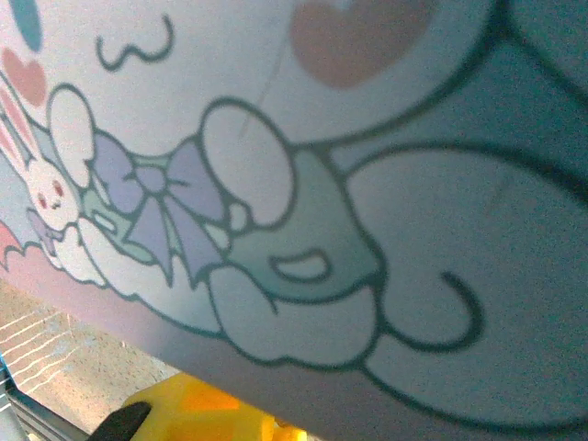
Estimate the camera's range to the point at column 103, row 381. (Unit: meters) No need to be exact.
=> Estimated at 0.29 meters.
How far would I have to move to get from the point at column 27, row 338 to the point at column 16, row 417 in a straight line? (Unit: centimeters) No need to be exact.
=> I'd say 27 centimeters.
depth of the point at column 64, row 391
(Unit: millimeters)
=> That's 360 millimeters.
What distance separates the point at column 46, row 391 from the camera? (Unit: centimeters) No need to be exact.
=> Around 40 centimeters.
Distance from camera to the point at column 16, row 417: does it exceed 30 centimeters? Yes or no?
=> Yes
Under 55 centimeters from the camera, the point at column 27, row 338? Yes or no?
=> Yes
